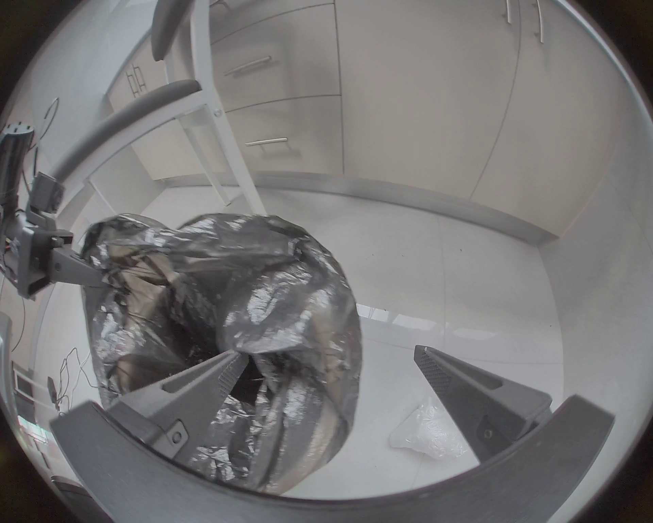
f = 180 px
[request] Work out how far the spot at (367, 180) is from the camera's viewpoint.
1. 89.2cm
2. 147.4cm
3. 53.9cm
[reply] 3
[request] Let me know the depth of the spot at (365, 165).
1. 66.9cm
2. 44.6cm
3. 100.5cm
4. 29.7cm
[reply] 2
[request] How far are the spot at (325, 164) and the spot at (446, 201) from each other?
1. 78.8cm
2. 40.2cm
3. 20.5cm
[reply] 2
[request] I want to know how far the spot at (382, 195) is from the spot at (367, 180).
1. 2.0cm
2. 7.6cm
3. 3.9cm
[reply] 2
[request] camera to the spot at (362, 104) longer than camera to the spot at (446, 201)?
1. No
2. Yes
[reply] 1
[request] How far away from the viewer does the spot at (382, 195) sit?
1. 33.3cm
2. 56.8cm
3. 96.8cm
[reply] 2
